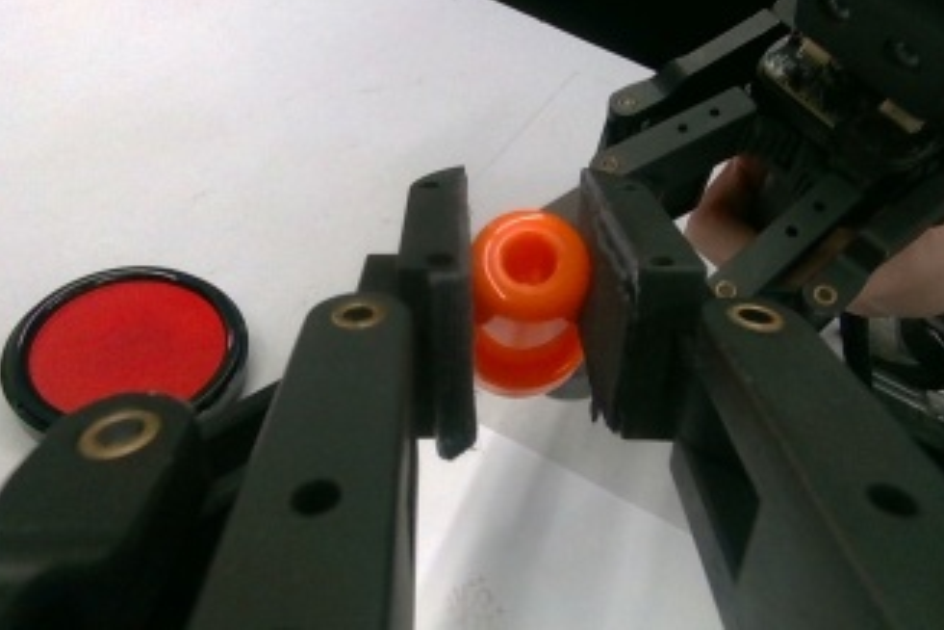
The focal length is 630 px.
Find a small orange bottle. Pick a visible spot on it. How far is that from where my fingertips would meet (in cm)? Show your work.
Where the fingertips would meet: pixel (506, 256), depth ~ 10.8 cm
Small orange bottle: pixel (526, 249), depth ~ 10.1 cm
Forward = object depth - fingertip depth = 10.1 - 10.8 = -0.7 cm
Right of the fingertips ~ 0.3 cm
Down from the fingertips ~ -0.1 cm
Total distance = sqrt(forward**2 + right**2 + down**2) = sqrt((-0.7)**2 + 0.3**2 + (-0.1)**2) = 0.8 cm
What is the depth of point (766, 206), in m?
0.209
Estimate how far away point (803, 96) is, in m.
0.158
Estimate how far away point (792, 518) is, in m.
0.054
